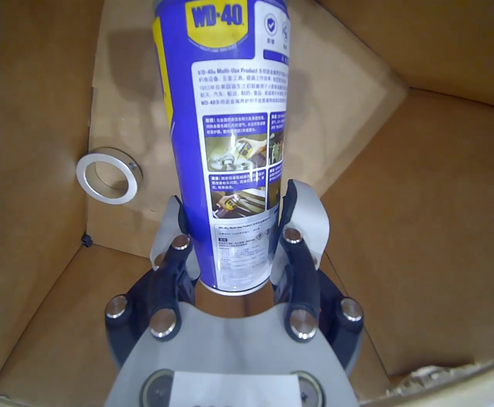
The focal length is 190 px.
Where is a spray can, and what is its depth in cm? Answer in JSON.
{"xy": [227, 115], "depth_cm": 6.9}
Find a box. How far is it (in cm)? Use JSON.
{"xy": [386, 192], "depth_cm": 13.1}
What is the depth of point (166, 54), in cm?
6.7
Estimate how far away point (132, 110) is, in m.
0.136
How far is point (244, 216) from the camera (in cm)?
9.0
